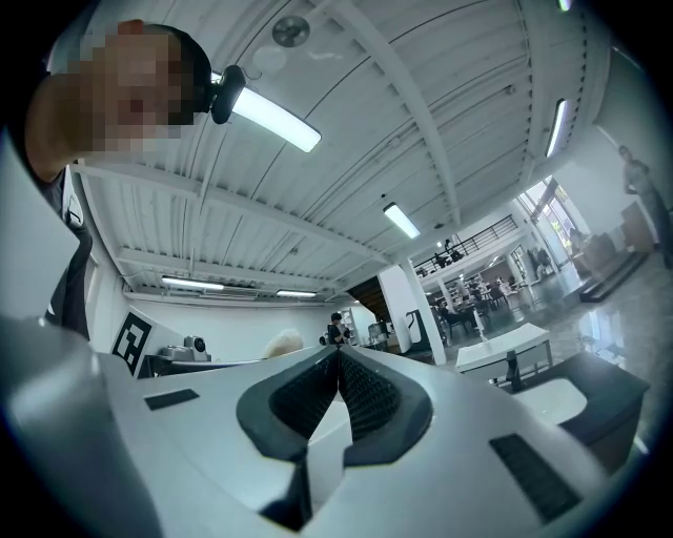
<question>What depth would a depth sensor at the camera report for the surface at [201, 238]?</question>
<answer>6.3 ft.</answer>
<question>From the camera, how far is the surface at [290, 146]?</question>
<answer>4.1 ft.</answer>
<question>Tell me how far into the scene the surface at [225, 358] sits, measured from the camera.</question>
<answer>10.1 ft.</answer>
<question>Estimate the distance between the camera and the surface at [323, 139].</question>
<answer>4.1 ft.</answer>
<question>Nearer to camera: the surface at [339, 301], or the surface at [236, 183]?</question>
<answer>The surface at [236, 183].</answer>
